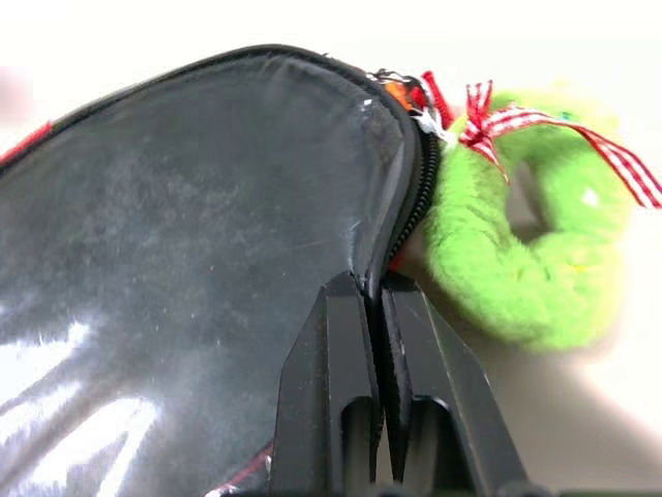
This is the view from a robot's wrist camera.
**I'm checking: the zip near [411, 223] further than 7 in from the camera?**
no

**How far does the spot at pixel [563, 291] lie from the point of view of this shot? Roughly is fine. Use a full sentence.**
In camera coordinates, the spot at pixel [563, 291] has a depth of 4 in.

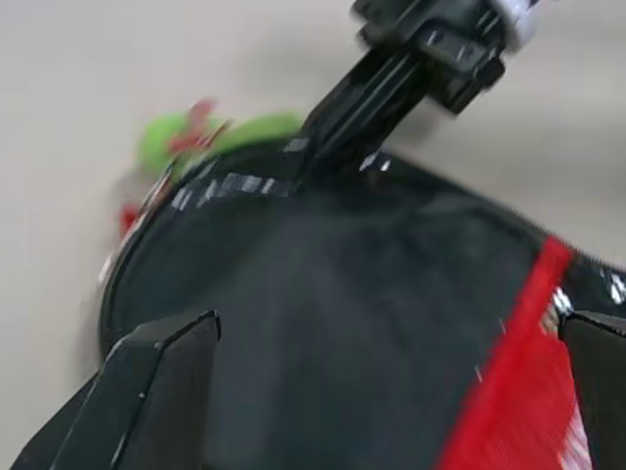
**I'm checking: the spot at pixel [326, 249] further than 4.5 in from the camera?**
yes

**How far does the green charm near [204, 142] lie from the point of view of this shot? Roughly is fine. Use a full sentence.**
In camera coordinates, the green charm near [204, 142] has a depth of 13 in.

